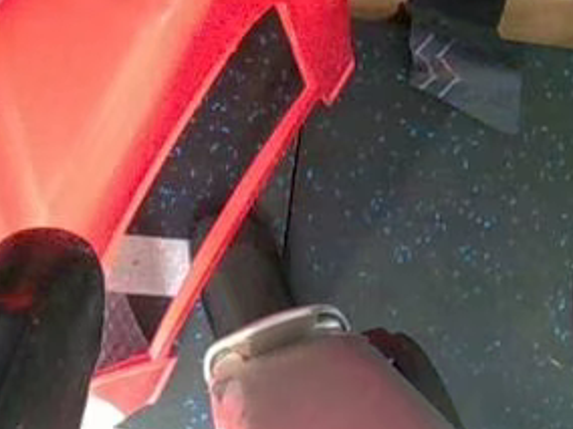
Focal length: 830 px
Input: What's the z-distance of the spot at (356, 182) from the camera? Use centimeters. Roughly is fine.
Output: 67 centimeters
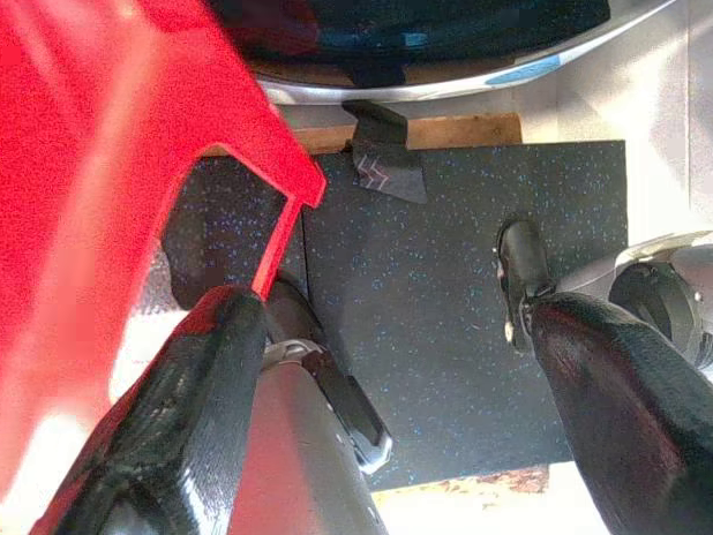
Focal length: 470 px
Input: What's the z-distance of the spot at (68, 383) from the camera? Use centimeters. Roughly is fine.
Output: 21 centimeters
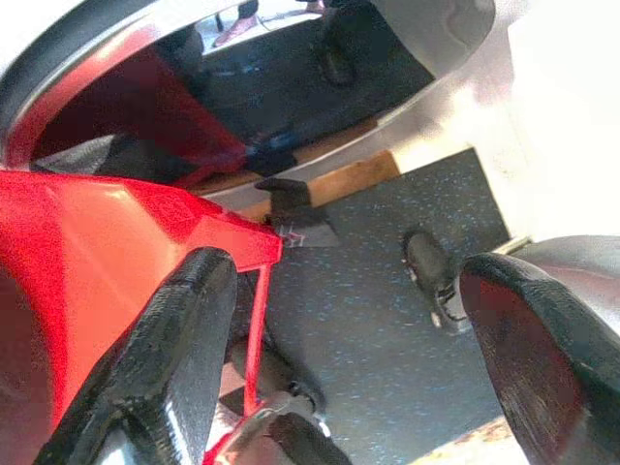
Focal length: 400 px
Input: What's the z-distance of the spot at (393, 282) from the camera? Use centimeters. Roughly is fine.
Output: 70 centimeters
